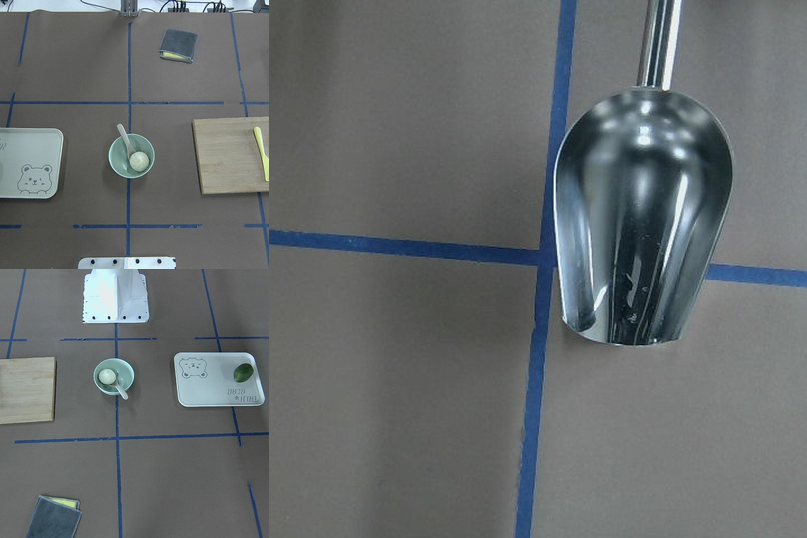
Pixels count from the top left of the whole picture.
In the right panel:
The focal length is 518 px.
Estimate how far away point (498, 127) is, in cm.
33.0
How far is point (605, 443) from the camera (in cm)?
32.3
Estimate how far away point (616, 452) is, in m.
0.322
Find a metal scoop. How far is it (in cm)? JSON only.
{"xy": [643, 224], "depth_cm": 29.1}
